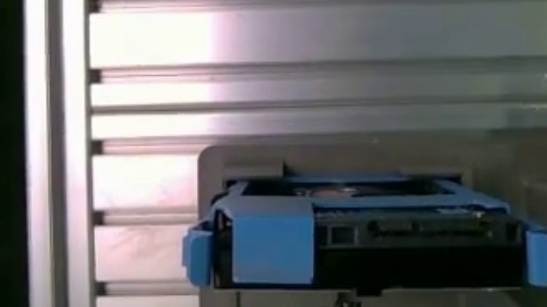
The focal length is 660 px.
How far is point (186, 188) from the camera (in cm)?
36.6
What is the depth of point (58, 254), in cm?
36.9
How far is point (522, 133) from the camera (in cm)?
36.5
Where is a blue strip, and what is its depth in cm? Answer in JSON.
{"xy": [539, 243], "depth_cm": 20.2}
